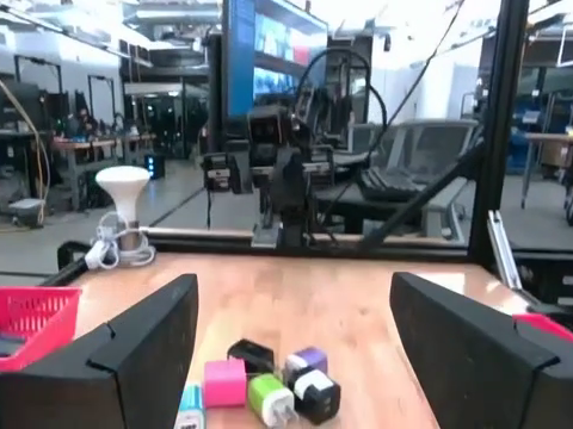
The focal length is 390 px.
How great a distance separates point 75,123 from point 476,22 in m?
5.092

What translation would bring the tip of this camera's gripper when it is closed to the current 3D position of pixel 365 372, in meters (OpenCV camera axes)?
(0.083, 0.150, 0.311)

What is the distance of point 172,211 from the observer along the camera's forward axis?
4.328 metres

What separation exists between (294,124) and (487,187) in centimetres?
39.5

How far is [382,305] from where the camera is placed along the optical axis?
581 millimetres

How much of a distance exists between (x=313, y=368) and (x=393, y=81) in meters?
5.544

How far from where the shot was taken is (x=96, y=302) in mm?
545

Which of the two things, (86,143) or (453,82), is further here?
(453,82)

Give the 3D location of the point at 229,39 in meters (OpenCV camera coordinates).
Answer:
(-0.163, -0.496, 1.089)

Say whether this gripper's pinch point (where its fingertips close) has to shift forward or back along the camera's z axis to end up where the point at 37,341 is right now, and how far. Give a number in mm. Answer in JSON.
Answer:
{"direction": "forward", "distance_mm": 248}

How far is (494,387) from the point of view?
69 millimetres

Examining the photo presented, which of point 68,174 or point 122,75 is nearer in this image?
point 68,174

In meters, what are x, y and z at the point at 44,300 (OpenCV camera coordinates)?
(-0.297, 0.106, 0.449)

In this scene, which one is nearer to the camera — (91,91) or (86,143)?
(86,143)

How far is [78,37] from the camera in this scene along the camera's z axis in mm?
4917

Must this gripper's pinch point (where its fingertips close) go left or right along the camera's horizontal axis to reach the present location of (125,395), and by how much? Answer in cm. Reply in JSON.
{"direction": "left", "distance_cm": 2.8}

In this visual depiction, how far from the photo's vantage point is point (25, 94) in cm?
374.3

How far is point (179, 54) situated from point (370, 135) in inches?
135.52

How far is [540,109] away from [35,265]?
235.08 inches

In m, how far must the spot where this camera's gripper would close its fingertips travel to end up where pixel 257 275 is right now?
0.567

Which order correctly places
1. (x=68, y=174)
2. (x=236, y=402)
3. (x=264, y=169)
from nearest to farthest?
(x=236, y=402) → (x=264, y=169) → (x=68, y=174)

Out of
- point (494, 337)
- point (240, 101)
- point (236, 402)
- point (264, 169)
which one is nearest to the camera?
point (494, 337)

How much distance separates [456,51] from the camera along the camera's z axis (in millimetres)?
5146

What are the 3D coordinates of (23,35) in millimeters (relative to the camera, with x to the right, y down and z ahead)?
(-3349, -2286, 4646)

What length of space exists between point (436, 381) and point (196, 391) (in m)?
0.309

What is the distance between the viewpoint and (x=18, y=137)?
3.636 metres

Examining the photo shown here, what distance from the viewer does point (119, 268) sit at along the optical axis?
0.671 meters
